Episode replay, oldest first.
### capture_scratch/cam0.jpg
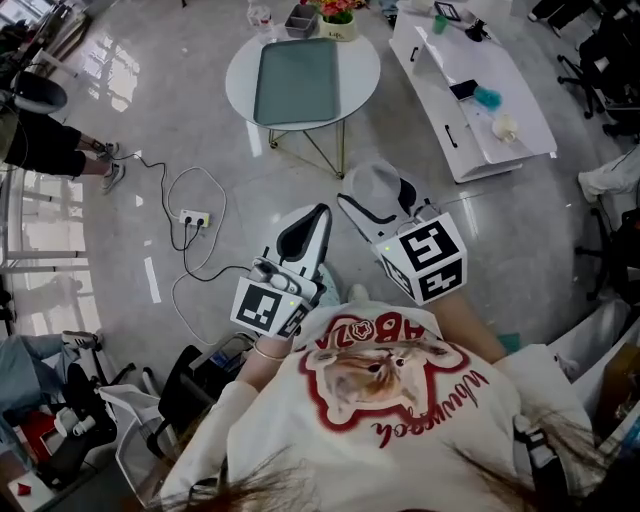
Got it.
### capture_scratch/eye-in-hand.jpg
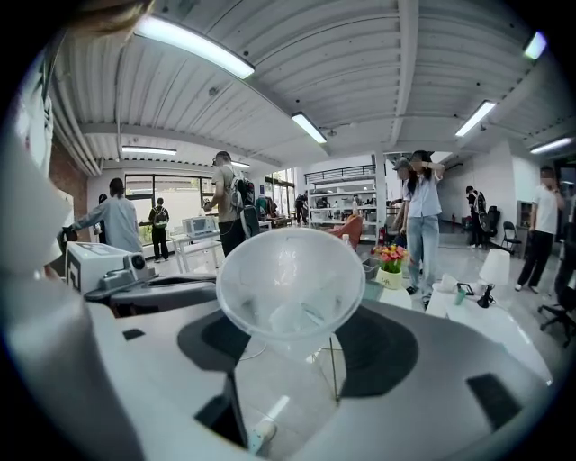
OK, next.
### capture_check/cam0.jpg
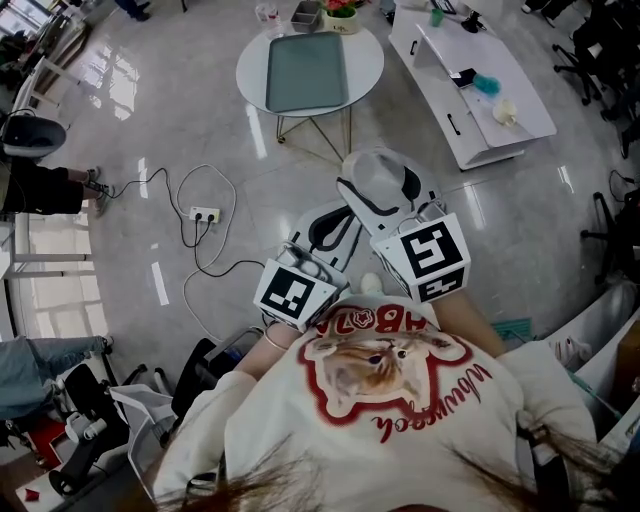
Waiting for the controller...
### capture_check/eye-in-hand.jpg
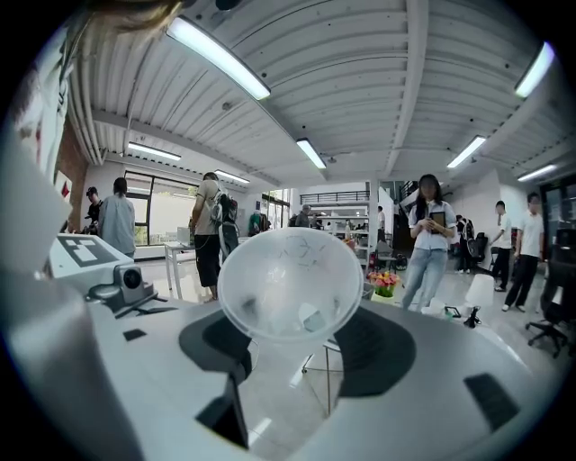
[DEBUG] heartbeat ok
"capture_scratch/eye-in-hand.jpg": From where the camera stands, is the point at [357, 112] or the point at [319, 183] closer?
the point at [357, 112]

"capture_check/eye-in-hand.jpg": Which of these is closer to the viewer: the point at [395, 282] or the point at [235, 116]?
the point at [395, 282]

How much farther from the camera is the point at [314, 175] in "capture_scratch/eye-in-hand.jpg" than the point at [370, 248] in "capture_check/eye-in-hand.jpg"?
2.63 metres

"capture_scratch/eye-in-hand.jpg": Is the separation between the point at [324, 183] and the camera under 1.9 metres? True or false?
false

